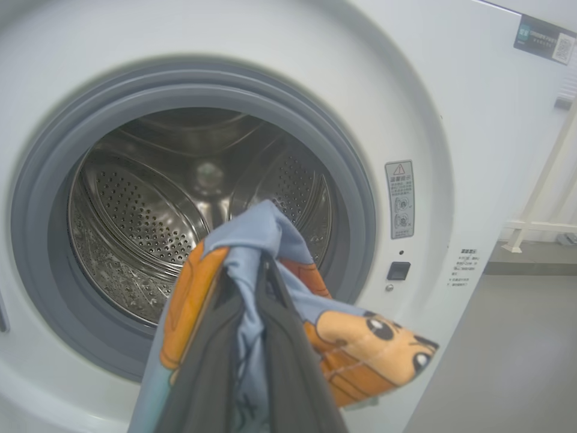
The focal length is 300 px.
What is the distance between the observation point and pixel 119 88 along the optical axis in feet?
0.614

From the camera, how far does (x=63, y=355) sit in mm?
267

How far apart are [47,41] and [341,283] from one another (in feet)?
1.013

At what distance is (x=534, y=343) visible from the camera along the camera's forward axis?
0.969 metres

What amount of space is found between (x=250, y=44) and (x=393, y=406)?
0.448 meters

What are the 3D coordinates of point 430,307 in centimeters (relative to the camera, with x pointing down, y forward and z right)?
(9.7, 33.4, 15.1)

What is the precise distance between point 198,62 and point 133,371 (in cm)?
30.2

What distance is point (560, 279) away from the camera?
53.90 inches

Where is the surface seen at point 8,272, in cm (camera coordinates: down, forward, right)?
(4.7, 21.9, -23.1)

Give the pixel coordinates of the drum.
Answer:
[144, 210]

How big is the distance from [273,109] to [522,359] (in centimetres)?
107.3

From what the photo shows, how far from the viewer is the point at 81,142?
7.66 inches

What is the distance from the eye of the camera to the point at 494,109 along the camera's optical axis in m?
0.250

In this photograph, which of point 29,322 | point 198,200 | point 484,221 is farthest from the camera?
point 198,200

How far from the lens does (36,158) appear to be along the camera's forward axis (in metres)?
0.190

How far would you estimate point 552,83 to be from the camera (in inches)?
9.96

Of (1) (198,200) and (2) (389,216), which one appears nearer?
(2) (389,216)

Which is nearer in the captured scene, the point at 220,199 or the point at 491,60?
the point at 491,60
